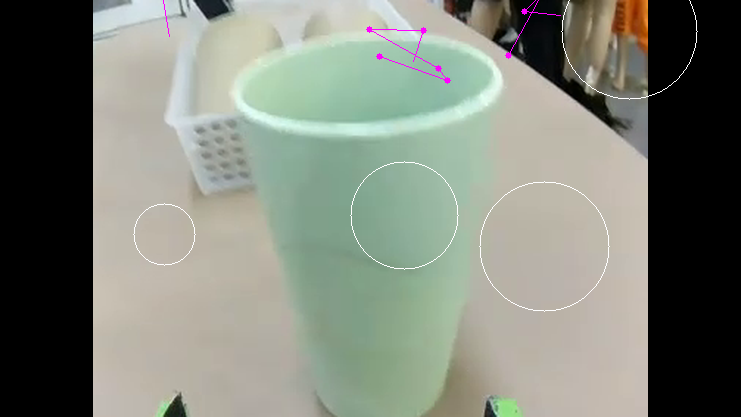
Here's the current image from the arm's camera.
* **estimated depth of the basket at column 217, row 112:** 15 in.
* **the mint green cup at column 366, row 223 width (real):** 3 in.
